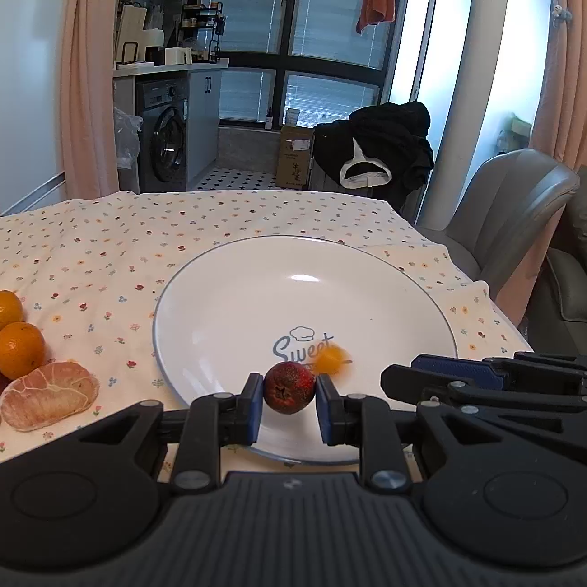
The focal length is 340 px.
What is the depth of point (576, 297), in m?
0.87
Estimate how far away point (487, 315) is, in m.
0.31
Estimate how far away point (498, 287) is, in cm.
88.8
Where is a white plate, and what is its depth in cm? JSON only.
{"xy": [222, 289], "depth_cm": 25.6}
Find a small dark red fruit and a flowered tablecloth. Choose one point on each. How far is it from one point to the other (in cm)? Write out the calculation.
Small dark red fruit: pixel (289, 392), depth ≈ 14.1 cm
Flowered tablecloth: pixel (123, 235), depth ≈ 33.2 cm
Offset in the image plane ≈ 21.5 cm
Depth offset = 33.2 − 14.1 = 19.1 cm
Straight-line distance = √(offset in the image plane² + depth offset²) = √(21.5² + 19.1²) = 28.8 cm
